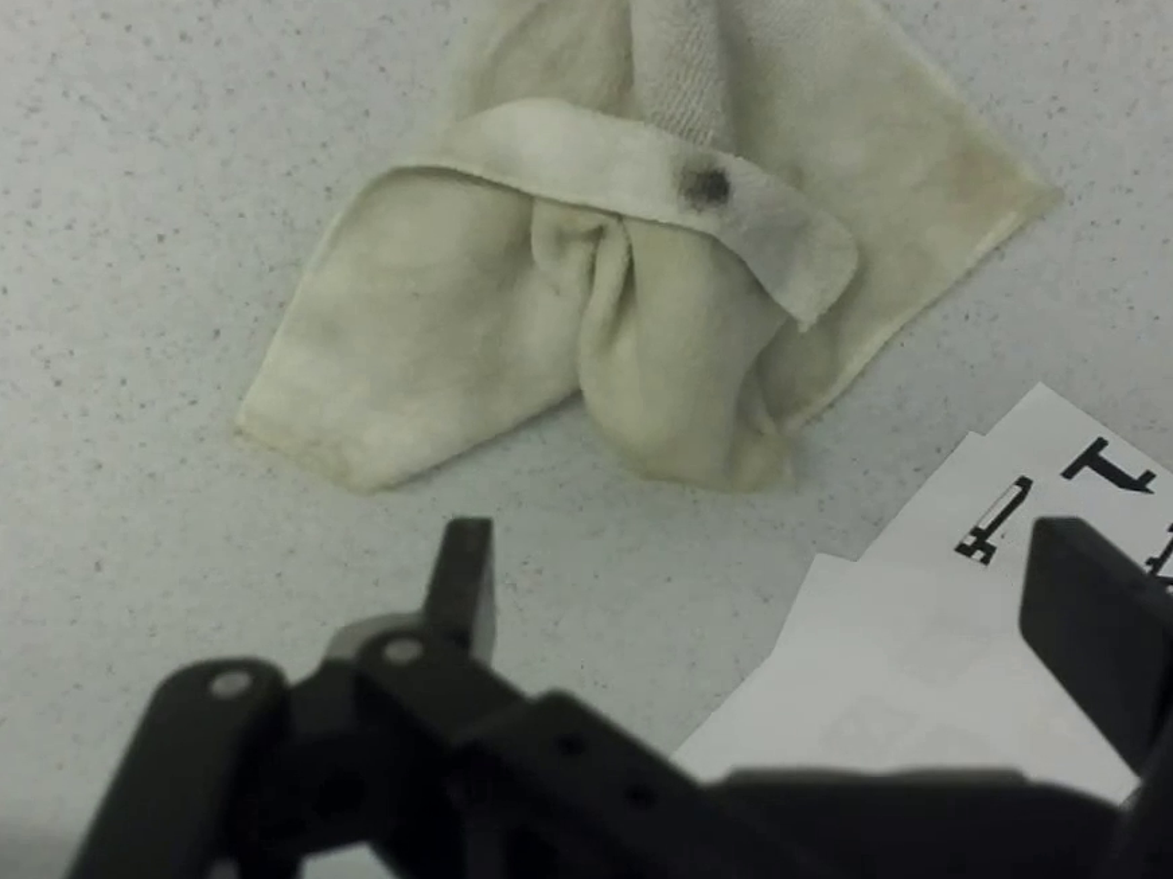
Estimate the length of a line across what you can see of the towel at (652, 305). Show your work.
Real size ≈ 16.6 cm
Opposite edges: (448, 110), (792, 438)
Apparent size = √((792 − 448)² + (438 − 110)²) = 475 px
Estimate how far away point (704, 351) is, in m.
0.31
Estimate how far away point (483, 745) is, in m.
0.09
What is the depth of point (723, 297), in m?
0.31
